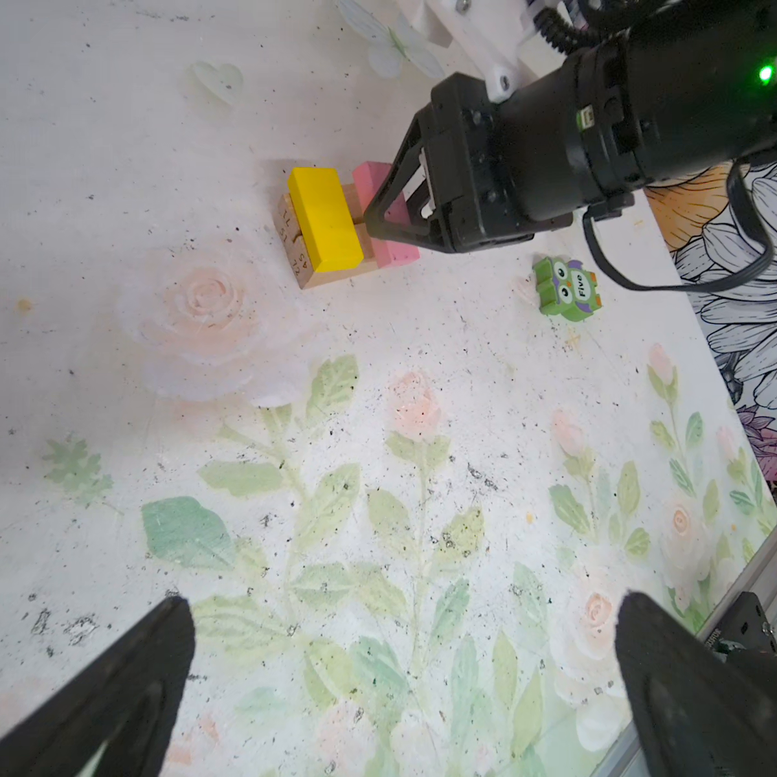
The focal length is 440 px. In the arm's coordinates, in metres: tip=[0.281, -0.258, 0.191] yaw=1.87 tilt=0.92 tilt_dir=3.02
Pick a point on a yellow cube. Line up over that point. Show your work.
Yellow cube: at (322, 208)
Going straight down, the gripper lands at: (250, 577)
Error right in the picture ≈ 0.011 m
Error up in the picture ≈ 0.200 m
Picture right, in the arm's axes = (cos(yaw), sin(yaw)) = (cos(1.87), sin(1.87)) = (-0.295, 0.956)
Picture up, in the arm's axes = (-sin(yaw), cos(yaw)) = (-0.956, -0.295)
Move = error right * picture right + error up * picture up = 0.011 * (-0.295, 0.956) + 0.200 * (-0.956, -0.295) = (-0.194, -0.048) m
Goal = tip + move = (0.281, -0.258) + (-0.194, -0.048) = (0.087, -0.306) m
Distance to move = sqrt((-0.194)^2 + (-0.048)^2) = 0.200 m
Already lined up (within 0.02 m)? 0.200 >= 0.02, so no
